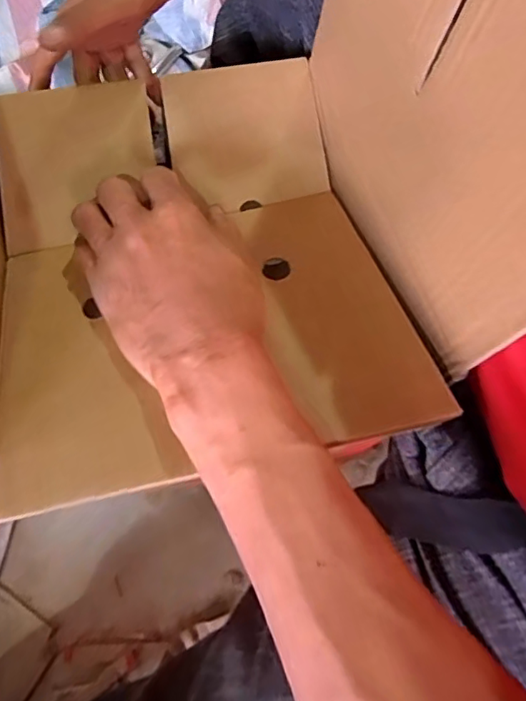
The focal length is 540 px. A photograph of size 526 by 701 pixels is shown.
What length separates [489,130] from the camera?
22.7 centimetres

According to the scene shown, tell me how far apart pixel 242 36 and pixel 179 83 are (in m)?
0.11

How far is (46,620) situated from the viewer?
66.4 centimetres

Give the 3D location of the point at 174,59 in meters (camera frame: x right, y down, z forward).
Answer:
(-0.160, -0.535, 0.898)

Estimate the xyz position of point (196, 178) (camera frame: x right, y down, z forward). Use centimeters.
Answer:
(-4.8, -12.5, 37.9)

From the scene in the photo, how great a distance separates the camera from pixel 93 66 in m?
0.39

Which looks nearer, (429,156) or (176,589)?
(429,156)

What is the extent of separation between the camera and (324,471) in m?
0.26

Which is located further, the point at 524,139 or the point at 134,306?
the point at 134,306

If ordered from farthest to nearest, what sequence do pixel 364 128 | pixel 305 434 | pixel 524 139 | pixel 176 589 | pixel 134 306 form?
pixel 176 589 > pixel 364 128 > pixel 134 306 > pixel 305 434 > pixel 524 139

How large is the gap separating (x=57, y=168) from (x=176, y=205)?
0.12 m

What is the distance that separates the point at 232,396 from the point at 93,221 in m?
0.14

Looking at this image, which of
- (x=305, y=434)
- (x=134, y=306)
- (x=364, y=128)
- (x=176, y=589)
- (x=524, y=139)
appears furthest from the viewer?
(x=176, y=589)

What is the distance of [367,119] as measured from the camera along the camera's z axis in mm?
328

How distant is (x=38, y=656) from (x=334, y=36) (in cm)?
64.9

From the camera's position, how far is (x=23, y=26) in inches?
33.05

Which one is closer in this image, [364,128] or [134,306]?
[134,306]

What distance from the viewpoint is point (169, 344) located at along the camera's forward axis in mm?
285

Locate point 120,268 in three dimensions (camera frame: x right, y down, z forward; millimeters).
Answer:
(-84, -49, 313)

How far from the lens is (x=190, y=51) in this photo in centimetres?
89.9

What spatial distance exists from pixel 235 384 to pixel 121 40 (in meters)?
0.30

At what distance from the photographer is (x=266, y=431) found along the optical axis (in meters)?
0.27
